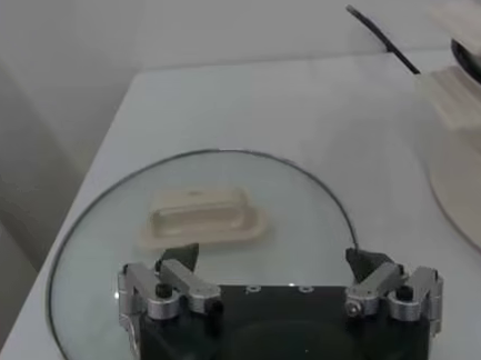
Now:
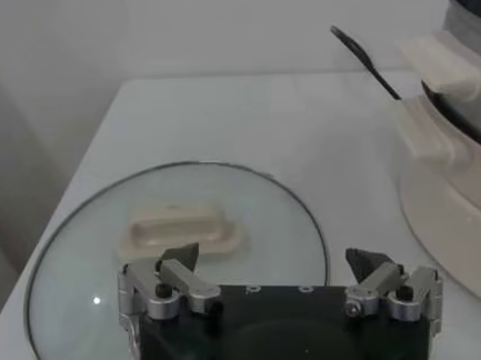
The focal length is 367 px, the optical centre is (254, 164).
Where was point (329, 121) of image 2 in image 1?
[348, 104]
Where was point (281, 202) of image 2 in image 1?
[304, 188]
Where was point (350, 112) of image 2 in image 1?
[370, 94]
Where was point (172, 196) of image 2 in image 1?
[191, 185]
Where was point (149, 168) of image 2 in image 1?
[165, 158]
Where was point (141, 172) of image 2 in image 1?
[158, 162]
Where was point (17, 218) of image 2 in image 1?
[34, 217]
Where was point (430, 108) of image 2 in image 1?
[465, 78]
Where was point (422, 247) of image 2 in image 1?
[456, 228]
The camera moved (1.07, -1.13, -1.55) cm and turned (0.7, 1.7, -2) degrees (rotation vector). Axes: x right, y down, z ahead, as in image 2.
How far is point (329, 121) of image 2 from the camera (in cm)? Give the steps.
In image 1: (348, 104)
Lens distortion: small
Corrected for the turn = (348, 104) rotated by (-0.7, -1.7, 2) degrees = (338, 112)
Shift in x = 338 − 329 = 9 px, too small to triangulate
Depth by eye ≈ 55.1 cm
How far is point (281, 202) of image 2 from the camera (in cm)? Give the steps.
In image 1: (304, 188)
Lens distortion: small
Corrected for the turn = (304, 188) rotated by (-0.7, -1.7, 2) degrees = (292, 194)
Shift in x = 292 − 281 = 11 px
Pixels from centre = 292 − 254 = 38 px
Depth = (focal length × move right − pixels from centre × move ahead) ÷ shift = (367 × 1.07 − 38 × (-1.55)) ÷ 11 = (392.69 − (-58.9)) ÷ 11 = 451.59 ÷ 11 = 41.1 cm
